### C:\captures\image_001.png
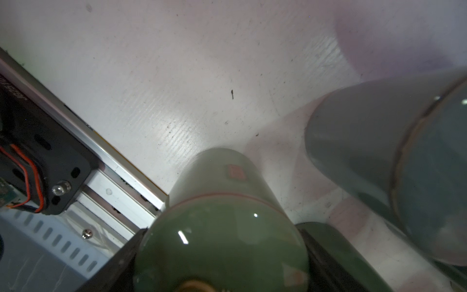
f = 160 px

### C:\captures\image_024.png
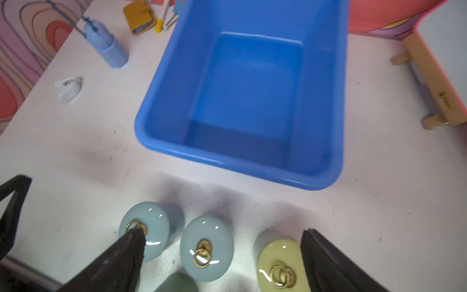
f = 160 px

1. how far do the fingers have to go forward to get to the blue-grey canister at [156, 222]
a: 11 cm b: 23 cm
a: 11 cm
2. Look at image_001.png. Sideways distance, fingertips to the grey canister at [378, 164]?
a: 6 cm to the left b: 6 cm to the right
b: 6 cm to the right
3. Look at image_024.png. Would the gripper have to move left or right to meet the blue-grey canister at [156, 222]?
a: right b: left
b: left
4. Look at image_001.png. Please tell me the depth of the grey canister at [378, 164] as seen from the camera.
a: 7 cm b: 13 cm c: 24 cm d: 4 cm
a: 7 cm
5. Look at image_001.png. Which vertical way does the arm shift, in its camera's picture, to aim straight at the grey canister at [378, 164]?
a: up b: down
a: up
